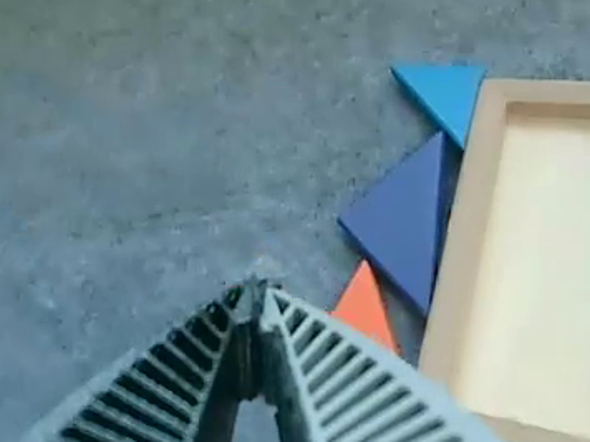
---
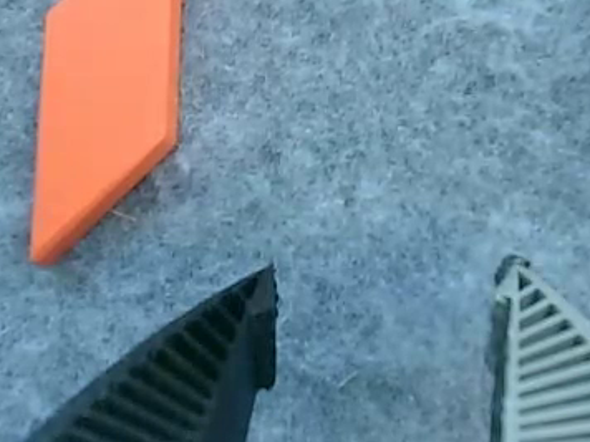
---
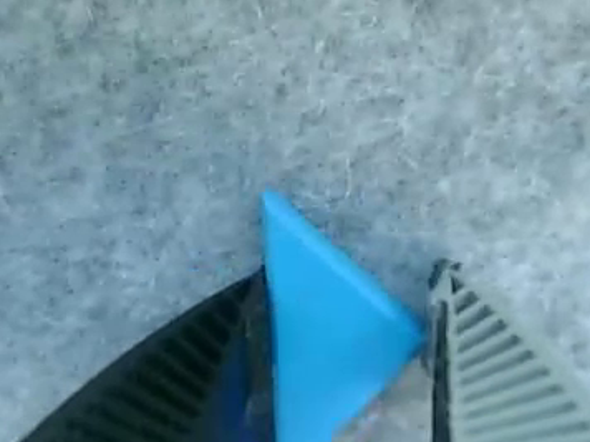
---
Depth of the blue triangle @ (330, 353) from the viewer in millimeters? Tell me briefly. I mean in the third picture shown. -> About 106 mm.
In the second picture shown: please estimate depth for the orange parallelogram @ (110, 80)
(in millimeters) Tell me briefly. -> 139 mm from the camera.
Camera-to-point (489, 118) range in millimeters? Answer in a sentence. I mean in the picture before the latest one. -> That's 137 mm.
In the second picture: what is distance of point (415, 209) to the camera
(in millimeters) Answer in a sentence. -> It's about 137 mm away.
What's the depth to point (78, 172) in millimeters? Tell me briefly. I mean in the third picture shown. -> About 108 mm from the camera.
